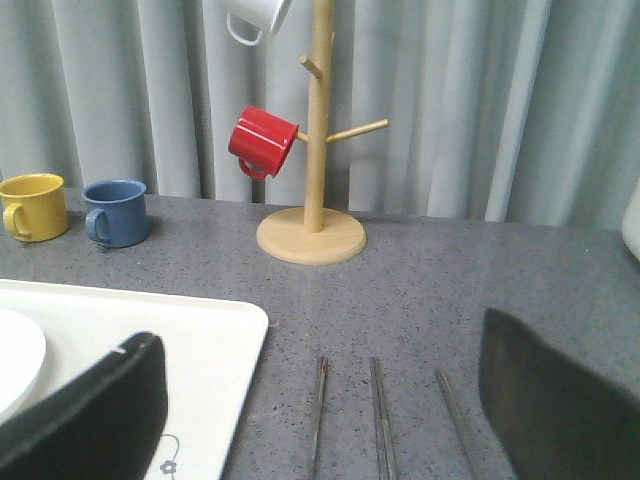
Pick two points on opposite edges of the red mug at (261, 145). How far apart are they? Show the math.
True size ≈ 7.2 cm
Opposite edges: (232, 132), (286, 156)
Size in pixels = √((286 − 232)² + (156 − 132)²) = 59 px
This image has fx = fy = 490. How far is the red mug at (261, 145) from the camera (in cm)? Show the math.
Distance = focal length × true size ÷ size in pixels = 490 × 7.2 ÷ 59 = 59.8 cm
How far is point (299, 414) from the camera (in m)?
0.404
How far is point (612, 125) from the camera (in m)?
0.690
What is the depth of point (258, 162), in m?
0.615
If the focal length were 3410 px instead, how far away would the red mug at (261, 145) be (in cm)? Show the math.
Distance = focal length × true size ÷ size in pixels = 3410 × 7.2 ÷ 59 = 416.1 cm
